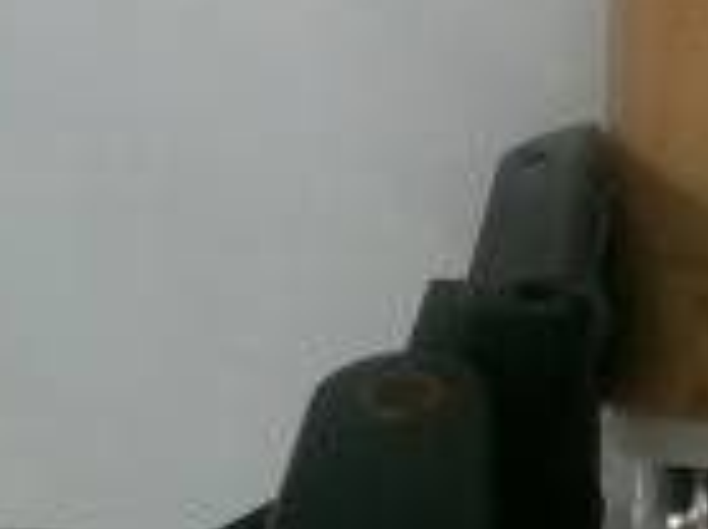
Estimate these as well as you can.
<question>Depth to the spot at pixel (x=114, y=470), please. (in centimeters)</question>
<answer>~14.1 centimeters</answer>
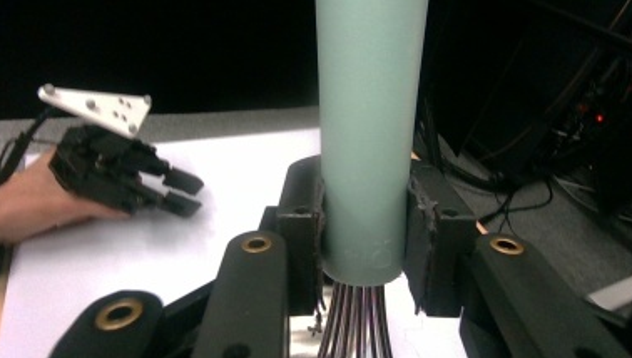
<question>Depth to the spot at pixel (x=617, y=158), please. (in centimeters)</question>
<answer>~159.7 centimeters</answer>
